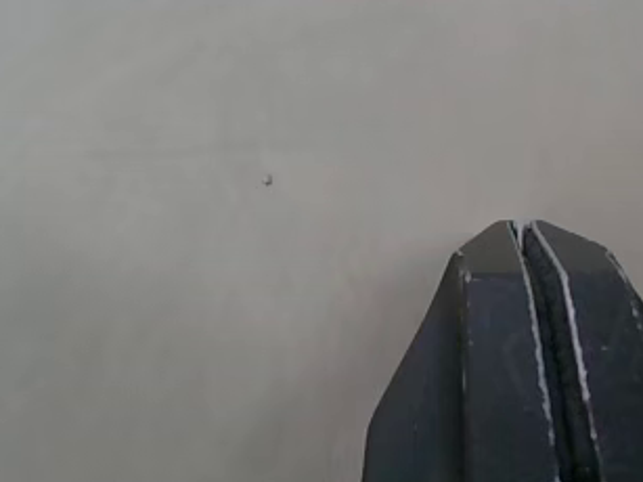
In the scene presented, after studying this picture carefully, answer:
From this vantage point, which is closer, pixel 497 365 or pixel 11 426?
pixel 497 365

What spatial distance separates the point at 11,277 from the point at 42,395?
0.017 meters

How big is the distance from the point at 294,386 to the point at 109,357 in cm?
2.3

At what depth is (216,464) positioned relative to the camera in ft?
0.322

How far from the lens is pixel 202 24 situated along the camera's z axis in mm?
133

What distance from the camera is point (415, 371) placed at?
72mm

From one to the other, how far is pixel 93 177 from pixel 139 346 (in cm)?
2.7

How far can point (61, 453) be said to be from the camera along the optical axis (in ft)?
0.330

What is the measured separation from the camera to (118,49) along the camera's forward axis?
5.16 inches

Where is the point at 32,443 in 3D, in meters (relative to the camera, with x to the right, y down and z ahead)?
(-0.032, 0.023, 0.101)

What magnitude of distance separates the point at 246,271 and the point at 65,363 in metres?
0.024

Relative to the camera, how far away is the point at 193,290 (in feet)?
0.362

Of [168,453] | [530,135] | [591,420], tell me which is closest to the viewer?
[591,420]

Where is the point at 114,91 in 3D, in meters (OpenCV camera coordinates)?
(-0.030, -0.022, 0.127)

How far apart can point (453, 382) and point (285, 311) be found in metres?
0.044

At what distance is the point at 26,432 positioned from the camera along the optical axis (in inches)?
4.01

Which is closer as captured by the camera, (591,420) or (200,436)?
(591,420)

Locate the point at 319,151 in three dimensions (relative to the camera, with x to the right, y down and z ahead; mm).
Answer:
(0, -13, 120)

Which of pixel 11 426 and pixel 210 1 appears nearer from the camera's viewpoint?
pixel 11 426

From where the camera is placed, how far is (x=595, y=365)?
6.4 centimetres

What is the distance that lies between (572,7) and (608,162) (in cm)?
3.2

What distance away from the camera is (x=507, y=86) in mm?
125

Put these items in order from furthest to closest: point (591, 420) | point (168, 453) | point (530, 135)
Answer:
point (530, 135), point (168, 453), point (591, 420)
